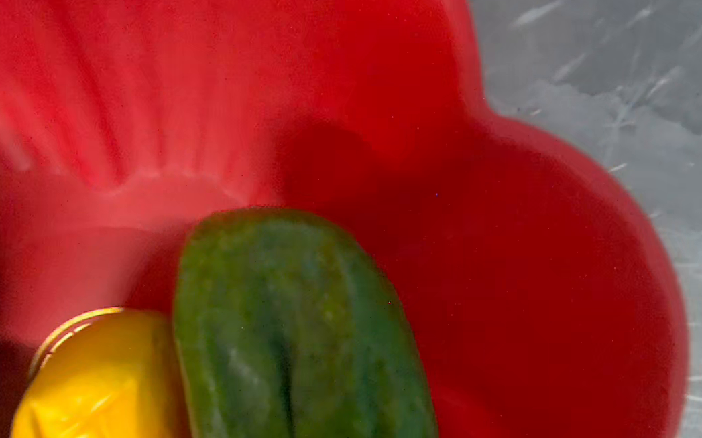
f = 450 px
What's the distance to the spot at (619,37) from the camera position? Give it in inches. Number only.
5
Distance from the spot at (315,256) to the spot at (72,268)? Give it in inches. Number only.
3
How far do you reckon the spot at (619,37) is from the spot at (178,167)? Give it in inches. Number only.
5
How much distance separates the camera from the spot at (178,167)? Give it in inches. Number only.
5
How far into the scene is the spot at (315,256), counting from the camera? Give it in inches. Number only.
3
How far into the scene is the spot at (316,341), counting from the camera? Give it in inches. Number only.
3
